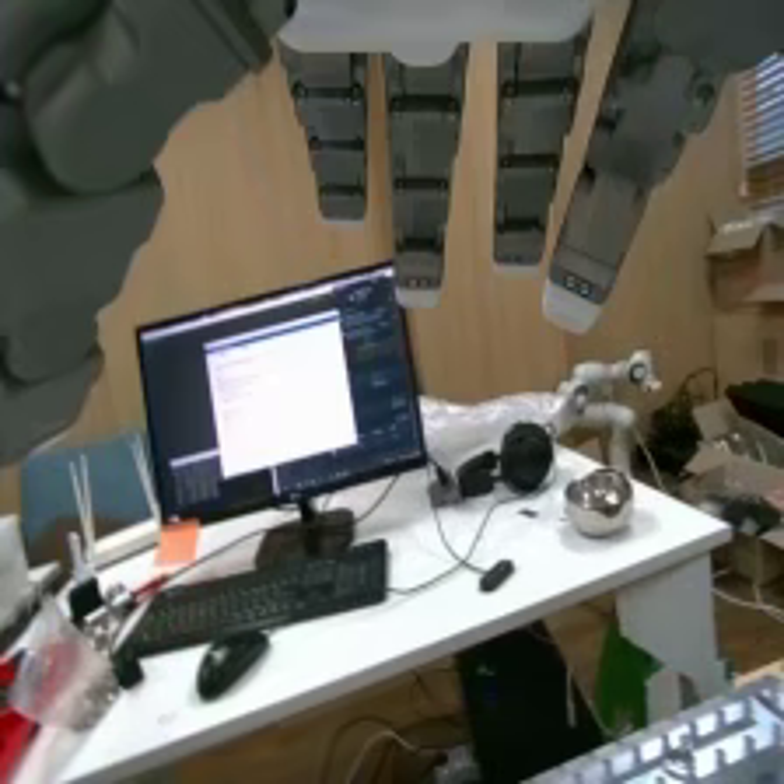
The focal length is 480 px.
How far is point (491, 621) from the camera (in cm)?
66.3
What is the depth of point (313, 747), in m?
1.64
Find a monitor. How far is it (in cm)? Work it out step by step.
Pixel: (295, 397)
Edge pixels: (153, 443), (415, 395)
Apparent span = √((415 − 153)² + (443 − 395)²) = 266 px
Actual span ≈ 53.9 cm
Depth = focal length × actual span / apparent span = 480 × 53.9 / 266 = 97.3 cm
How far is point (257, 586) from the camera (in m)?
0.86
